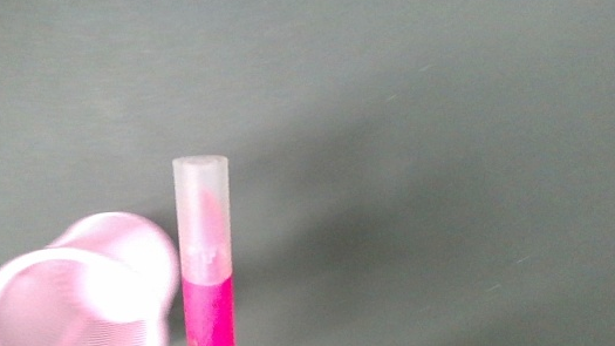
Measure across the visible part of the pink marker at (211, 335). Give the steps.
Physical size ≈ 1.5 cm
Edges: (186, 337), (233, 334)
Size in pixels = √((233 − 186)² + (337 − 334)²) = 47 px
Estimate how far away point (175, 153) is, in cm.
29.5
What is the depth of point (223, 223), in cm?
13.0
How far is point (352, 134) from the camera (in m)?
0.294
